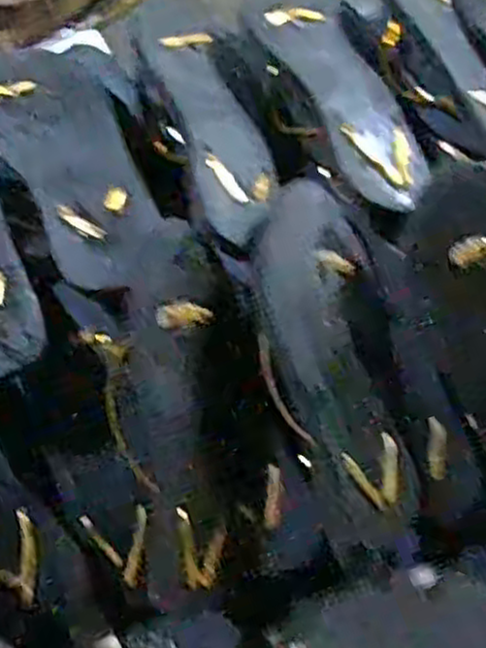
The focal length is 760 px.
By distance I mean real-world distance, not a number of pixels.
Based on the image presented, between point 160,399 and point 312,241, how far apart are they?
0.496 ft

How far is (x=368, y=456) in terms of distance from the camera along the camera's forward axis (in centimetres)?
49.5

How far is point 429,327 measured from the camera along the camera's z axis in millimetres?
520

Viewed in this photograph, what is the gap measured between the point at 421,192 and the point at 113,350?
0.762ft

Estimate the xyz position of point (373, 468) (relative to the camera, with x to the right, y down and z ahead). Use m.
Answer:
(0.085, 0.094, 0.494)

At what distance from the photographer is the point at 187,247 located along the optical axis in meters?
0.494

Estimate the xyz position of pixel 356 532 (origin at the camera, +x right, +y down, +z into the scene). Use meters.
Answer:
(0.081, 0.148, 0.536)

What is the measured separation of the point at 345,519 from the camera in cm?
53.6

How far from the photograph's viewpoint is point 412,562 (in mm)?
536

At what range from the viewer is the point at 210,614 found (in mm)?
531

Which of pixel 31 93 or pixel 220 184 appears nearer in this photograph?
pixel 220 184

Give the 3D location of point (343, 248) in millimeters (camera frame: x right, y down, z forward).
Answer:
(66, -49, 496)

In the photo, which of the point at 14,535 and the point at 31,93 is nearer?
the point at 14,535

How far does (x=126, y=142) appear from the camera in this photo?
1.725ft

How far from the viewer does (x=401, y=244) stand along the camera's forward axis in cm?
50.4

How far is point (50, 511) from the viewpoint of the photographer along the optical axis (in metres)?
0.512

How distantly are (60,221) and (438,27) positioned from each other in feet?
1.053

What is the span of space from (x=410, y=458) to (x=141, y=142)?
28.5cm

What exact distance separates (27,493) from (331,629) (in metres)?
0.231

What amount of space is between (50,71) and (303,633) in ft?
1.475
